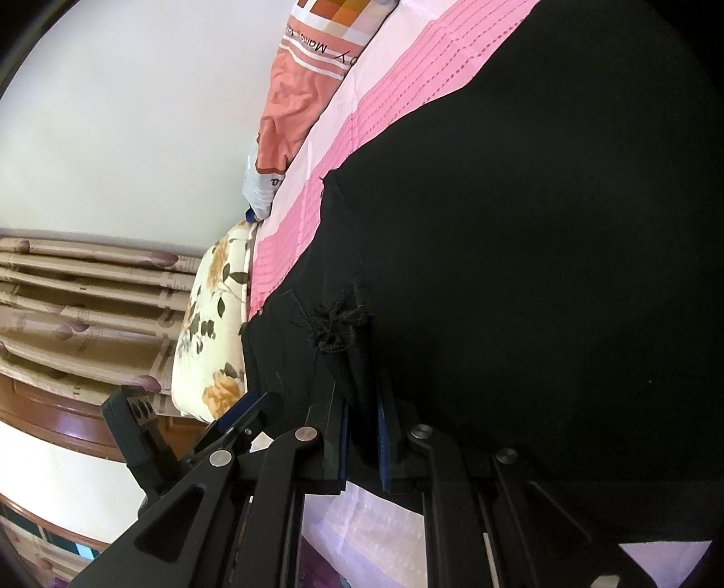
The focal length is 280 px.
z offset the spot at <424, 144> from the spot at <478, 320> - 1.2 in
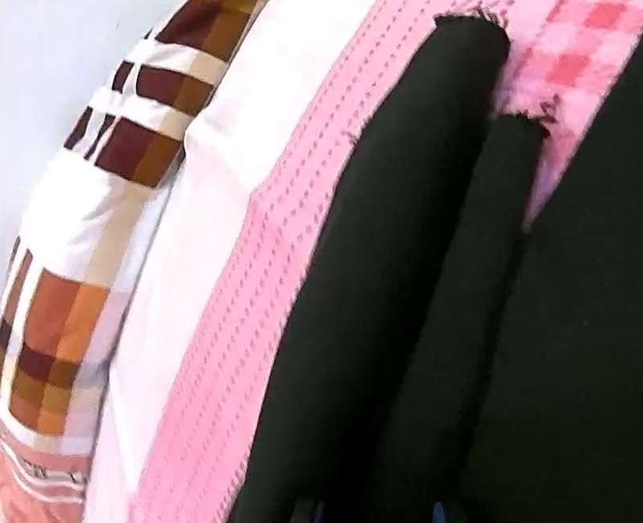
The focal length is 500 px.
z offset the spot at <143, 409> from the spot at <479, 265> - 9.0 in
